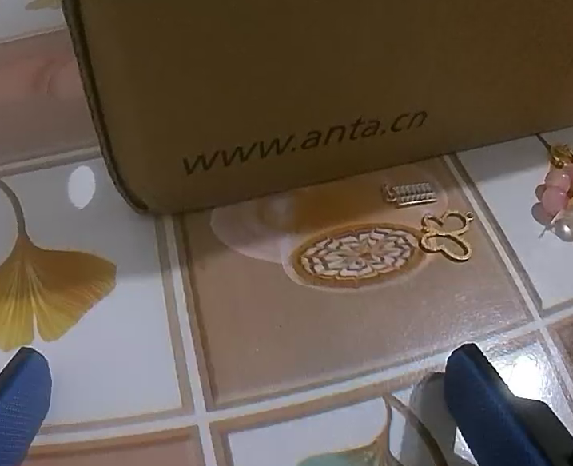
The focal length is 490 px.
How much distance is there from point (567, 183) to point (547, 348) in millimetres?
69

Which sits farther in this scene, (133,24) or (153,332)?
(153,332)

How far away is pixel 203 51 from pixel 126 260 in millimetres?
63

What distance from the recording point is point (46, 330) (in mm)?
116

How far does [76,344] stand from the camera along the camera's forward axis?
4.53 inches

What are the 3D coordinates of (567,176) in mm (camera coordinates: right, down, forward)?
(106, -20, 163)

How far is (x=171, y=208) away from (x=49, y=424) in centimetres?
6.9

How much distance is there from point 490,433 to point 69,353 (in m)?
0.100

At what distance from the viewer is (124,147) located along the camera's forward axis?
0.380 feet

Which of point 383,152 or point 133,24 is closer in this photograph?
point 133,24

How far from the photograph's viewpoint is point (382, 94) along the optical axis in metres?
0.133

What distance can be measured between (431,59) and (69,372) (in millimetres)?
128

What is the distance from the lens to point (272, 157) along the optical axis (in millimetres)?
136

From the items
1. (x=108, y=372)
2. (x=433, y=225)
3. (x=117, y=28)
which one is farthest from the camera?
(x=433, y=225)

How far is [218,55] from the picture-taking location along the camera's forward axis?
0.340 ft

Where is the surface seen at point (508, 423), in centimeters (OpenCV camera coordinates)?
(4.2, 3.6, 8.1)

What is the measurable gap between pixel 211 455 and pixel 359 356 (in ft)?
0.142

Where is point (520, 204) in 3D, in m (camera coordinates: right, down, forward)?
(0.081, -0.009, 0.156)

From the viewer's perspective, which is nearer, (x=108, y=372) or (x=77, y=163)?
(x=108, y=372)

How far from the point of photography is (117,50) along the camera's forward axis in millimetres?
93

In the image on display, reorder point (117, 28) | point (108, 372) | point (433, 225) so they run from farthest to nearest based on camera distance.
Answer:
point (433, 225) > point (108, 372) > point (117, 28)

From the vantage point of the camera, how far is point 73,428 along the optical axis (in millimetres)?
101

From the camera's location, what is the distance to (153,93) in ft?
0.345
